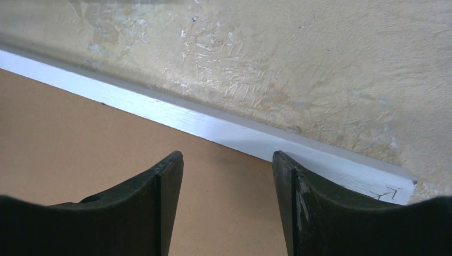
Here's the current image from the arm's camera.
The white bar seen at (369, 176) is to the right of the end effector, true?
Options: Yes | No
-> Yes
